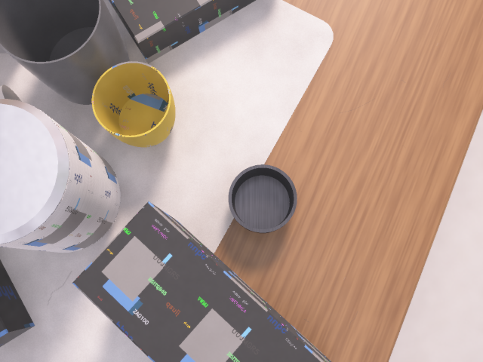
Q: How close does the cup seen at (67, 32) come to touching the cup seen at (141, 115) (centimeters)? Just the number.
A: 0.5
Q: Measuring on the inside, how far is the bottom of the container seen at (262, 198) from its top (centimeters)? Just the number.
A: 2.0
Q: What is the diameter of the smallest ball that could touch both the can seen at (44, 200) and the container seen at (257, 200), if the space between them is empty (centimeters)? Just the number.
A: 7.5
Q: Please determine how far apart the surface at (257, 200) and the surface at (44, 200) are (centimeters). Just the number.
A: 14.8
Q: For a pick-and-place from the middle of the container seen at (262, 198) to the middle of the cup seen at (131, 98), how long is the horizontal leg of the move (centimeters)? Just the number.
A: 10.0
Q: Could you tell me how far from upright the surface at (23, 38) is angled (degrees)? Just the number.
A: 2
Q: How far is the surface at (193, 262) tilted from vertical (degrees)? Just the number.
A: 90
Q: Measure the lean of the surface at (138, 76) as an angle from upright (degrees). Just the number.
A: 4
